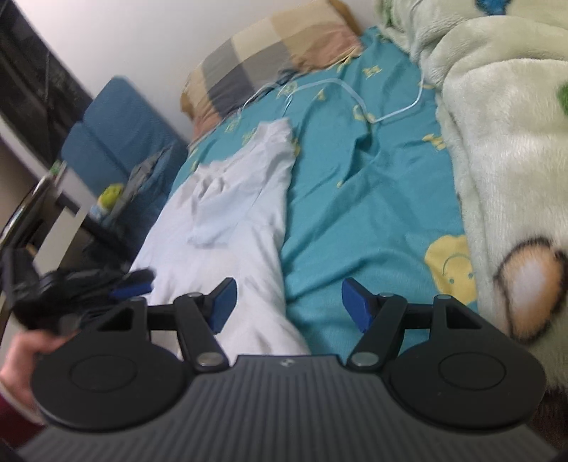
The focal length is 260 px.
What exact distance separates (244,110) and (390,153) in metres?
0.610

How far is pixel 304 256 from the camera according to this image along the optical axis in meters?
0.290

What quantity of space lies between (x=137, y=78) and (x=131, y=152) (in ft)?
1.351

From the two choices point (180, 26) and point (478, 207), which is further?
point (180, 26)

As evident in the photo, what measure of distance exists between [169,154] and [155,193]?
207 millimetres

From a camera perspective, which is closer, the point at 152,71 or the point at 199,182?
the point at 199,182

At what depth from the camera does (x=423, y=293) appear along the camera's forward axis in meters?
0.203

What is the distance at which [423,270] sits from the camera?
0.214 m

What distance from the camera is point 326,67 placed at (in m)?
0.714

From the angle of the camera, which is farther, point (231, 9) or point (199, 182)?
point (231, 9)

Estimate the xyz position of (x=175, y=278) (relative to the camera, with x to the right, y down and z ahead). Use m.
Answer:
(-0.193, 0.099, 0.412)

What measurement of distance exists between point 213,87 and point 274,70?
26.0 centimetres

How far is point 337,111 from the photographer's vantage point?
47.9 cm

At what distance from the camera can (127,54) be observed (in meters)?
0.929

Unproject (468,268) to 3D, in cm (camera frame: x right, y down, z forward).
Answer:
(16.3, 4.3, 19.7)

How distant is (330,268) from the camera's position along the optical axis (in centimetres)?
25.2

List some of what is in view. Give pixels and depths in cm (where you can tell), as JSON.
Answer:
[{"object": "white cable", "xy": [355, 96]}, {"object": "blue chair", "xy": [116, 132], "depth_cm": 115.1}, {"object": "sheet", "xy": [355, 199], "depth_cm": 30.8}, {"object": "shirt", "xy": [230, 220], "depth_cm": 39.1}, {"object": "pale green fleece blanket", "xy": [497, 149], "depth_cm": 11.3}, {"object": "checked pillow", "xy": [269, 54], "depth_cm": 78.6}]

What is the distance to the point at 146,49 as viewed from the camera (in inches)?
36.48
